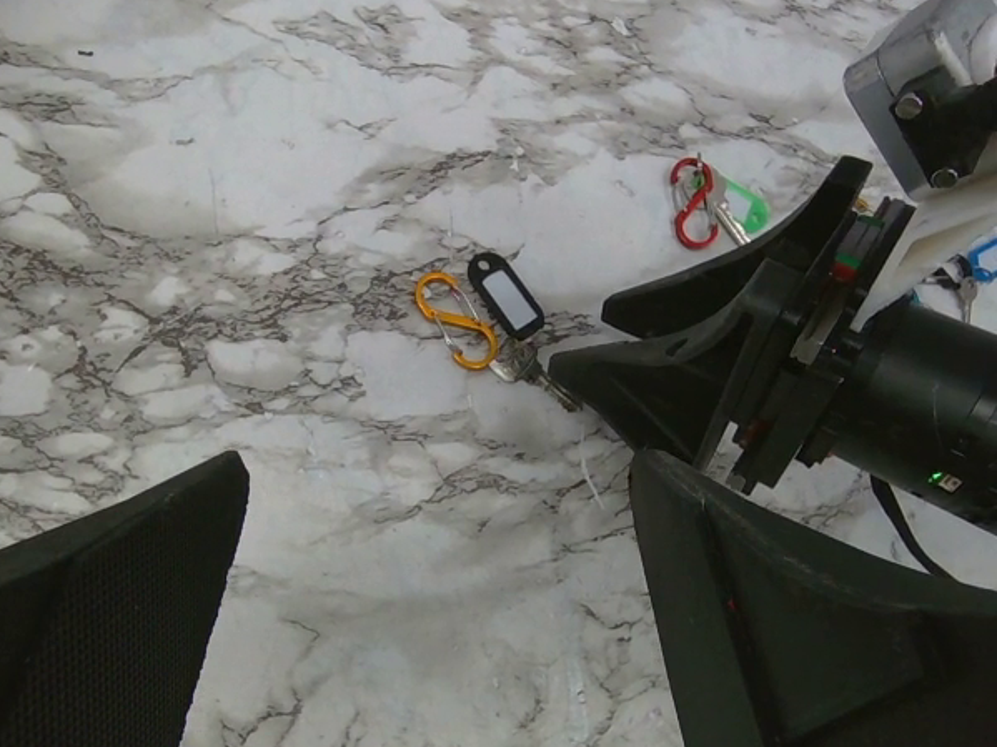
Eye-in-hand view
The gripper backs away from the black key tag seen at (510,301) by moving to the left.
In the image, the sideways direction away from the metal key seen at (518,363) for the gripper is left.
